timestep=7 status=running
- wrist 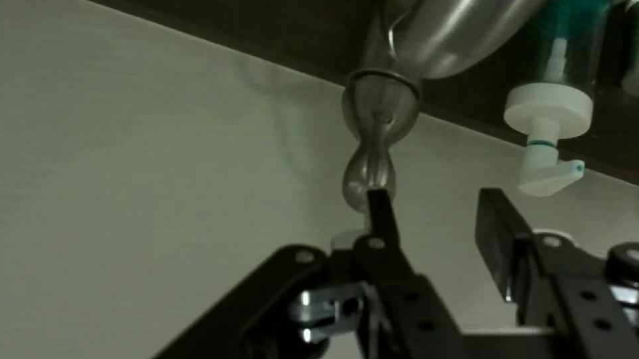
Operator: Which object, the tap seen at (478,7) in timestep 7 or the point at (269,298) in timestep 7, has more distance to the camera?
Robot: the tap seen at (478,7) in timestep 7
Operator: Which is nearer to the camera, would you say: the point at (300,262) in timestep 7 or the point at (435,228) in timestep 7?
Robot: the point at (300,262) in timestep 7
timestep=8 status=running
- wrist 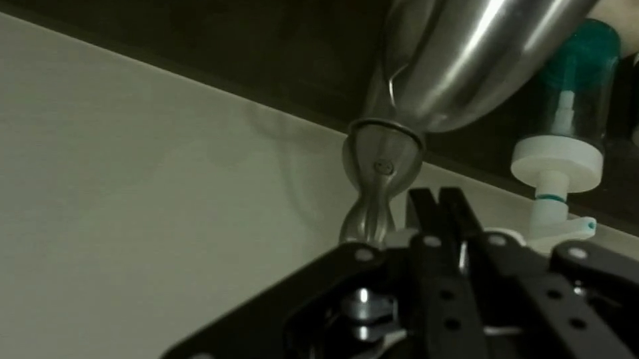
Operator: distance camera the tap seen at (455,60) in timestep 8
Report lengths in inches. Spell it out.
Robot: five inches
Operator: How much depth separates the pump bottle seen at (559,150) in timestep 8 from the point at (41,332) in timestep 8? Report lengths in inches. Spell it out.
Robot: three inches
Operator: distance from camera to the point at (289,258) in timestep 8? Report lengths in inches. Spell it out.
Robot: fifteen inches
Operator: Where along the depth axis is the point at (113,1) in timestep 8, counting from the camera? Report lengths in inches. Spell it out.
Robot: sixteen inches
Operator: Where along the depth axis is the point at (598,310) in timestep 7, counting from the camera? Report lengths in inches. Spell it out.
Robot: four inches
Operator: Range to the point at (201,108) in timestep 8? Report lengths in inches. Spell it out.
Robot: sixteen inches
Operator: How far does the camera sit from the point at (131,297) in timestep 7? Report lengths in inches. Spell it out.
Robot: fifteen inches
